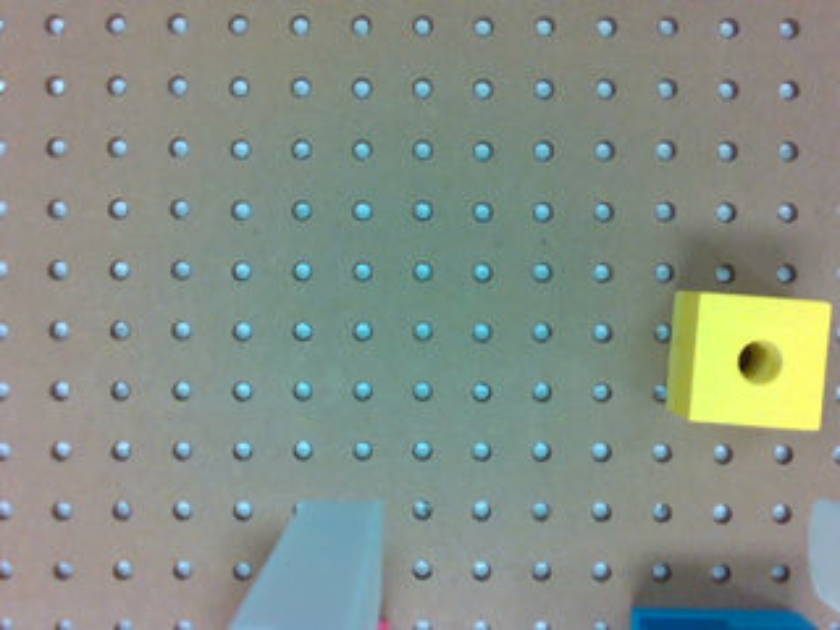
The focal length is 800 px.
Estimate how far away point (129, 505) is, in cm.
34.2
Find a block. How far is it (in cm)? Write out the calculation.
Pixel: (749, 360)
Edge pixels: (743, 423), (753, 297)
Size in the image = √((753 - 743)² + (423 - 297)²) = 126 px
True size ≈ 4.8 cm
Depth = focal length · true size / size in the image = 800 · 4.8 / 126 = 30.5 cm
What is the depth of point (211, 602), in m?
0.343
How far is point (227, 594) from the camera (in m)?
0.343
